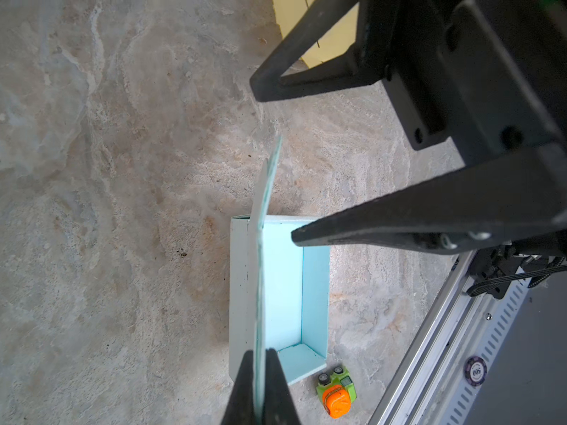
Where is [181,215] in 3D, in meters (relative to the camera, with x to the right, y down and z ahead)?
(-0.117, 0.003, 0.258)

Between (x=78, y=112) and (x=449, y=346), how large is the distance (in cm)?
55.8

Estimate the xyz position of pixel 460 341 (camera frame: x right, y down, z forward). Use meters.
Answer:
(0.264, 0.183, 0.377)

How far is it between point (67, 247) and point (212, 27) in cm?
28.1

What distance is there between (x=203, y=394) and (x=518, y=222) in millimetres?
305

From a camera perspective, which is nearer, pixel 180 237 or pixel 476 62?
pixel 476 62

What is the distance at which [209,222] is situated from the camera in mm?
269

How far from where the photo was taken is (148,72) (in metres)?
0.259

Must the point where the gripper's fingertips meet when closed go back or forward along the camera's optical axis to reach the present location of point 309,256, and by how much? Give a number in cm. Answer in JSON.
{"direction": "forward", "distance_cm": 18.9}

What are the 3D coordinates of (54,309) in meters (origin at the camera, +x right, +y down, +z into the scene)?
(-0.229, 0.090, 0.210)

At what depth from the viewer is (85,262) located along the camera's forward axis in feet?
0.731

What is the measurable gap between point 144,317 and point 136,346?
3.0cm

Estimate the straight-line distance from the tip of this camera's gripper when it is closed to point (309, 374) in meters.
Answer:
0.186

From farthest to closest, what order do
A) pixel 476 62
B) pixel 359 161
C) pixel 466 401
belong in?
pixel 466 401 → pixel 359 161 → pixel 476 62

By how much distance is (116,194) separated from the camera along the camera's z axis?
0.238 metres

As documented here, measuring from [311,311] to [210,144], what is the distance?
217 mm

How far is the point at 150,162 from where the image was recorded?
0.252 meters

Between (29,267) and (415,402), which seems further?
(415,402)

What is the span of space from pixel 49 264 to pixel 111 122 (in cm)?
14.9

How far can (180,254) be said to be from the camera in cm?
25.5

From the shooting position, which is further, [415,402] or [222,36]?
[415,402]

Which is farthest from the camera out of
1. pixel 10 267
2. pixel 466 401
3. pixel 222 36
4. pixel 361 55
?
pixel 466 401

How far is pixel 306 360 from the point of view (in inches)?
10.11

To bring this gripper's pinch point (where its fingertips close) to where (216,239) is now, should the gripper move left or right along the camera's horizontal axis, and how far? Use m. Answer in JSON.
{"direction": "left", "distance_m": 0.069}

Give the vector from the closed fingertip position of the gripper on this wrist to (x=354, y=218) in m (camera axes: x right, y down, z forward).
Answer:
(0.036, -0.054, 0.001)

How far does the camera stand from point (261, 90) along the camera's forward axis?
13.1 centimetres

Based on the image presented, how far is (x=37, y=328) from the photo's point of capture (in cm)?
20.4
